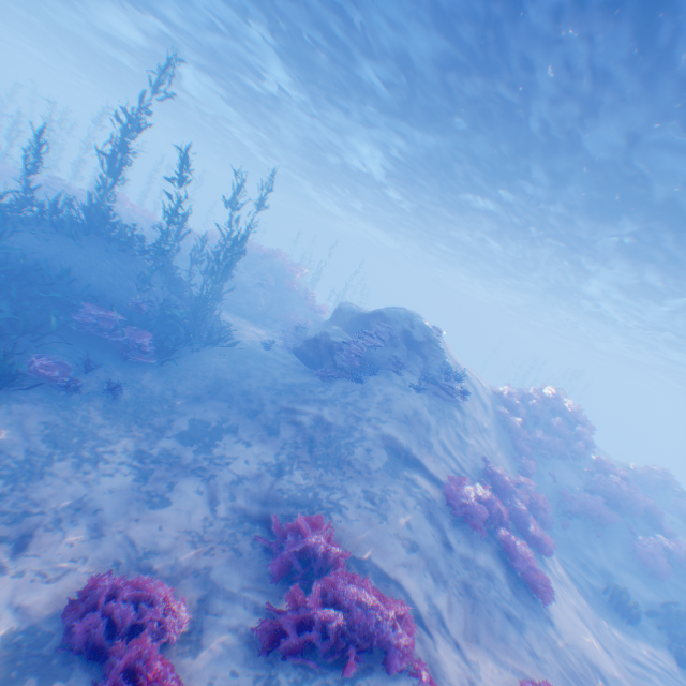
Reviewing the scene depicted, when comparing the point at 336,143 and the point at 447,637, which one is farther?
the point at 336,143

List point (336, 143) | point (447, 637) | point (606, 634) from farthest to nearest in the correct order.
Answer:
point (336, 143) > point (606, 634) > point (447, 637)

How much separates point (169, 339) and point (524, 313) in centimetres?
5332

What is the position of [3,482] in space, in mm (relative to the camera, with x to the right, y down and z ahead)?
(-6394, 2636, 6465)

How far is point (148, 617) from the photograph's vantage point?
15.5 feet

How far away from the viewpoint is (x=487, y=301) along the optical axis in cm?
5988

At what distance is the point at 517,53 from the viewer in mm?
9953

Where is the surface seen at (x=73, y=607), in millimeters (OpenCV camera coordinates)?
(-3727, 3653, 4742)

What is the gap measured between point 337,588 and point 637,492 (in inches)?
614

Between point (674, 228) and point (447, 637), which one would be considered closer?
point (447, 637)

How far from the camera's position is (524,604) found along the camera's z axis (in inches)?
310

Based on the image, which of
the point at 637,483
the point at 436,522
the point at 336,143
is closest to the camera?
the point at 436,522

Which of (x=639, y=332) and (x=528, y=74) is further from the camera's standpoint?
(x=639, y=332)

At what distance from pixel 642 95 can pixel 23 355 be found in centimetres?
1778

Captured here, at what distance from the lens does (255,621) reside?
5.34 metres

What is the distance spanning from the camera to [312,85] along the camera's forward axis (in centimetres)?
1733

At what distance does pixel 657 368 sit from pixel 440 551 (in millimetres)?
52763

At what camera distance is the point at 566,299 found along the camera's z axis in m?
33.3

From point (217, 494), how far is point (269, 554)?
1885 mm

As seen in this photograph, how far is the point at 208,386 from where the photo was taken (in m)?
11.0

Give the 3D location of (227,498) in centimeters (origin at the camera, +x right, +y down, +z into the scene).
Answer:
(-256, 347, 763)

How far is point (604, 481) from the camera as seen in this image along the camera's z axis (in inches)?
587

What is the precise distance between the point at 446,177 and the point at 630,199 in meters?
9.23
